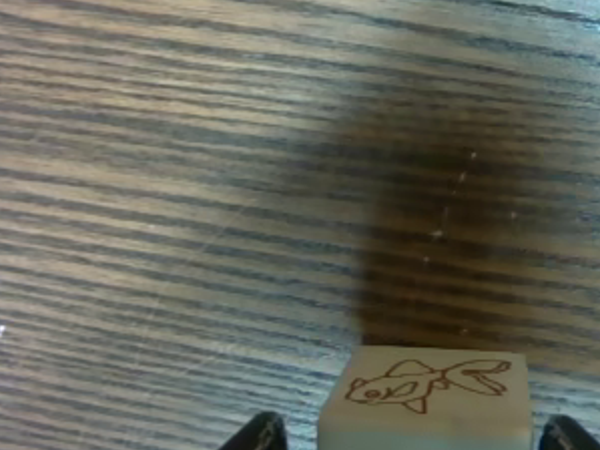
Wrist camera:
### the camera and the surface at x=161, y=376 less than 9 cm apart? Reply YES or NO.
NO.

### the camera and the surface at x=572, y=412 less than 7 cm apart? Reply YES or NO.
NO.

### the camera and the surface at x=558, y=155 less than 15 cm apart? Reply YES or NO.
YES.

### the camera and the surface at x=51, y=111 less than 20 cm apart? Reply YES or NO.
YES.

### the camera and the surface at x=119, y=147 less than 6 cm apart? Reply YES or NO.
NO.

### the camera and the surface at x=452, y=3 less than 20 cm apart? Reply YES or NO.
YES.

